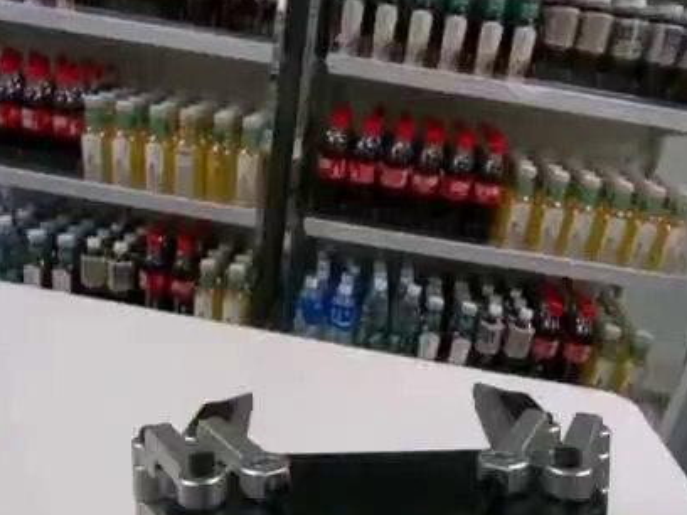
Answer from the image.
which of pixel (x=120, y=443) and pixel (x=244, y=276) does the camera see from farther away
In this photo, of pixel (x=120, y=443) and pixel (x=244, y=276), the more distant one is pixel (x=244, y=276).
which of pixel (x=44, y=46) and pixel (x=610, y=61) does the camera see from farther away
In this photo, of pixel (x=44, y=46) and pixel (x=610, y=61), the more distant one is pixel (x=44, y=46).
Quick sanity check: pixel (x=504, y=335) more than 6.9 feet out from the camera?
No
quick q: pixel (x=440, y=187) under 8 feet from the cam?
Yes
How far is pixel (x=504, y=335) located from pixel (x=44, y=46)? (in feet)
Measured point to point, pixel (x=504, y=335) and pixel (x=44, y=46) are 4.7 feet apart.
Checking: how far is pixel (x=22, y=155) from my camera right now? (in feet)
Pixel (x=22, y=155) sits 4.4 feet from the camera.
